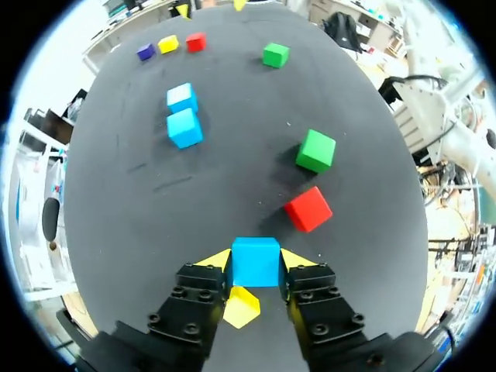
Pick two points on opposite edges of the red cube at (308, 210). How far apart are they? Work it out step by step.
Physical size ≈ 3.2 cm
Edge pixels: (299, 195), (318, 227)
Size in the image = sqrt((318 - 299)^2 + (227 - 195)^2) = 37 px
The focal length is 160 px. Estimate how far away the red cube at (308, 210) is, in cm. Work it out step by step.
Distance from the camera = focal length * physical size / size in the image = 160 * 3.2 / 37 = 13.8 cm
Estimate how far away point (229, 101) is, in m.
0.185
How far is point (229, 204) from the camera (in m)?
0.161
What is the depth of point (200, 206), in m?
0.160
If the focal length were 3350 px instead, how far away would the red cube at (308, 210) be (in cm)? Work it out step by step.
Distance from the camera = focal length * physical size / size in the image = 3350 * 3.2 / 37 = 289.7 cm
